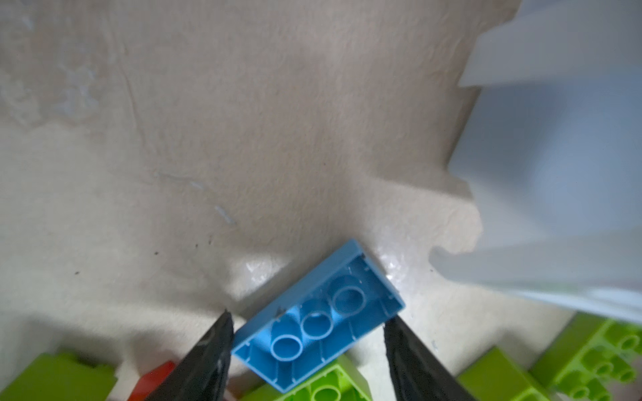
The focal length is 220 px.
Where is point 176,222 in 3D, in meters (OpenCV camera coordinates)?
(-0.050, 0.010, 0.085)

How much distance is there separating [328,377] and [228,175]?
93 millimetres

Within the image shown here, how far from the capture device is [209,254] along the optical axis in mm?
90

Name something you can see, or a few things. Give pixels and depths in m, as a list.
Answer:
- lime green brick [326,388]: 0.106 m
- light blue studded plastic brick [318,314]: 0.087 m

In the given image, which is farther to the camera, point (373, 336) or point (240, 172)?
point (373, 336)

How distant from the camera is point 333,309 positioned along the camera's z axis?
0.088 metres

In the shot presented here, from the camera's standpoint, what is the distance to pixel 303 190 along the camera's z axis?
84 mm

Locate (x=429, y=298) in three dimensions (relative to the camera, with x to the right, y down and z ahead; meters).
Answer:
(0.056, 0.046, 0.104)

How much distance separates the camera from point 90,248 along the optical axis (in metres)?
0.086

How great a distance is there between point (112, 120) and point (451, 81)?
113 millimetres

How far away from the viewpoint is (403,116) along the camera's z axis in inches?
3.08

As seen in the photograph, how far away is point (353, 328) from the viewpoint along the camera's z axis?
90 mm

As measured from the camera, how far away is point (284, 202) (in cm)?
8.5

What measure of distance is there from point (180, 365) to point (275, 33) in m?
0.098

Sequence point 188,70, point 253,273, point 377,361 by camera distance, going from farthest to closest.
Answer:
1. point 377,361
2. point 253,273
3. point 188,70

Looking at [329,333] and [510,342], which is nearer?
[329,333]

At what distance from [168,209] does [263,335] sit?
0.203ft

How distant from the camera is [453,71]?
75mm
